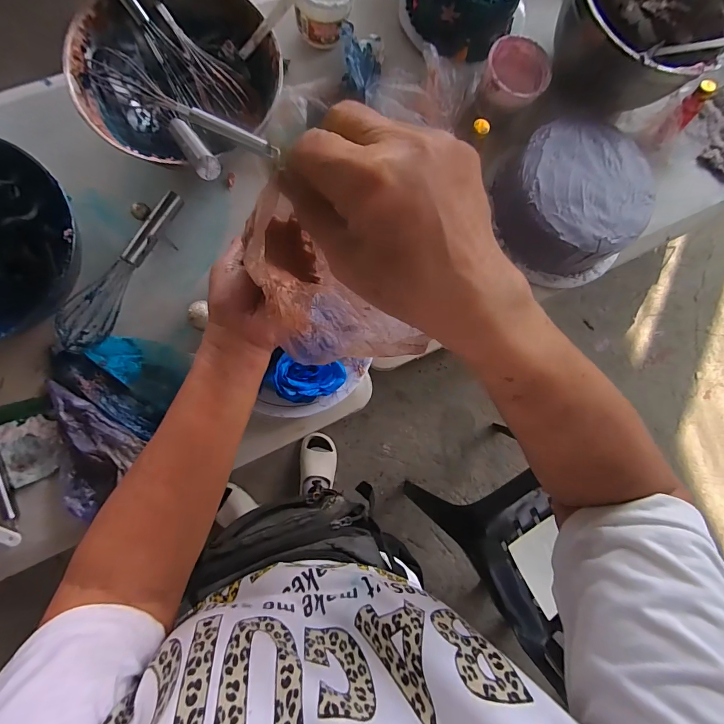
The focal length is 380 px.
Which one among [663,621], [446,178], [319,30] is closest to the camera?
[446,178]

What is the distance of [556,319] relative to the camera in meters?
1.400

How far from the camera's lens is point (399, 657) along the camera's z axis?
227mm

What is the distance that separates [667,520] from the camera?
22.4 centimetres

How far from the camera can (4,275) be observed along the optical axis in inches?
19.55

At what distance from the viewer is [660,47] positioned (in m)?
0.591

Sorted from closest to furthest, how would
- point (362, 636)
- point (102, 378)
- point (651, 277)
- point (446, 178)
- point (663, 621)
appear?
point (446, 178)
point (663, 621)
point (362, 636)
point (102, 378)
point (651, 277)

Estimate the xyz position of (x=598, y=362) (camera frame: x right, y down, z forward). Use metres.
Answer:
(0.918, 0.001, 1.460)

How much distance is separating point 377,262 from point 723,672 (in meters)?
0.239

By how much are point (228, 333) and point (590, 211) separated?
50.1cm

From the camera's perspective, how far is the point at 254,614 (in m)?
0.260

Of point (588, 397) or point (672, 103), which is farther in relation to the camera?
point (672, 103)

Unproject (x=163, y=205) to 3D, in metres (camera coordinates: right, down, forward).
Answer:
(-0.266, -0.211, 0.505)

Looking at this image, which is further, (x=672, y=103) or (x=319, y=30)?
(x=672, y=103)

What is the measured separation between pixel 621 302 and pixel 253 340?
5.165 ft

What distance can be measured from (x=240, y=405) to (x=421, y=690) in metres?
0.224

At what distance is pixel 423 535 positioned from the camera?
127.4 cm

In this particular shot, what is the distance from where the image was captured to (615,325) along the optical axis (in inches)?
56.59

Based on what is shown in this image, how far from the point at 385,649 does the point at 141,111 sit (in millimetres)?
676

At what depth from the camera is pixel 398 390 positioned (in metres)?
1.249

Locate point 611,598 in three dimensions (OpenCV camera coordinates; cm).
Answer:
(13.9, 13.1, 21.0)

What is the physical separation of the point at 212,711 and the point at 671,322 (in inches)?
72.94

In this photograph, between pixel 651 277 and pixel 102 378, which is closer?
pixel 102 378
